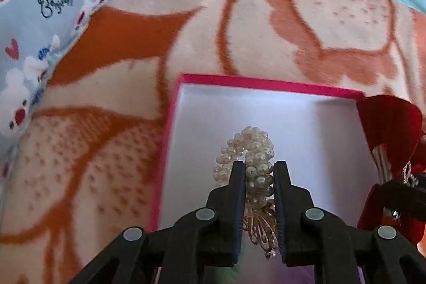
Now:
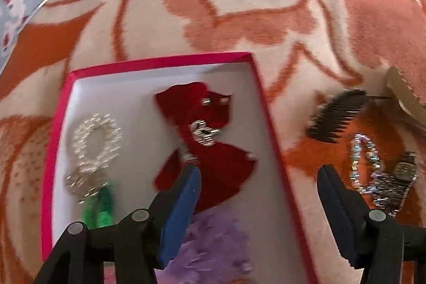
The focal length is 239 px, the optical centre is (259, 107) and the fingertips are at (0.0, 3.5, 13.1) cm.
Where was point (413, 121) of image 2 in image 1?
out of view
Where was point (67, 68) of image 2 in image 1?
[164, 68]
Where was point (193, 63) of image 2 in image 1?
[311, 92]
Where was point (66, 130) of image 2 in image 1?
[174, 138]
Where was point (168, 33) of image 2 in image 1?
[278, 56]
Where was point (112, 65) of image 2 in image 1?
[225, 77]
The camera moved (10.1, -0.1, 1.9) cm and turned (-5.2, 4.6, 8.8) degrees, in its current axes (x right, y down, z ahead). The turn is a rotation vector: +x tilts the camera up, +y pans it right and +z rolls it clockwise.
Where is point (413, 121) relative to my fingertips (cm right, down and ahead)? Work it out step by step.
In image 1: out of view, so can't triangulate
Depth ≈ 24.7 cm
Right of the camera ≈ 18.8 cm
Down from the camera ≈ 1.8 cm
Offset = (right, down, depth) − fingertips = (18.8, 1.8, 24.7) − (0.0, 3.5, 13.1) = (18.8, -1.7, 11.6) cm
Between the fingers? no
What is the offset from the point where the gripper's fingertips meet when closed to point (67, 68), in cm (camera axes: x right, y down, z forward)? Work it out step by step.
In image 1: (164, 68)
Lens distortion: too large to triangulate
Depth ≈ 22.2 cm
Right of the camera ≈ -23.7 cm
Down from the camera ≈ -4.8 cm
Offset = (right, down, depth) − fingertips = (-23.7, -4.8, 22.2) − (0.0, 3.5, 13.1) = (-23.7, -8.3, 9.1) cm
Between the fingers? no
